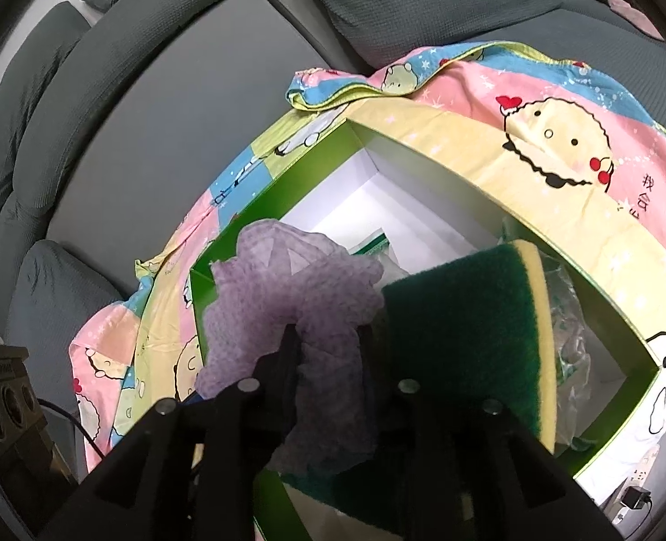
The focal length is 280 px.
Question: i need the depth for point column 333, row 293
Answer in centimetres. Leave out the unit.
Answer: 10.8

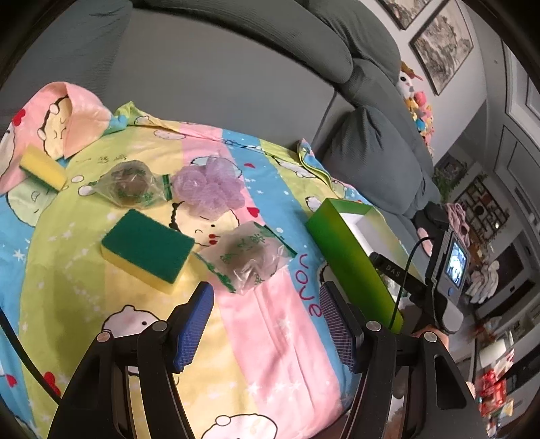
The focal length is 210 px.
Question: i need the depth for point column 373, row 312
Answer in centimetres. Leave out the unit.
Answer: 28.0

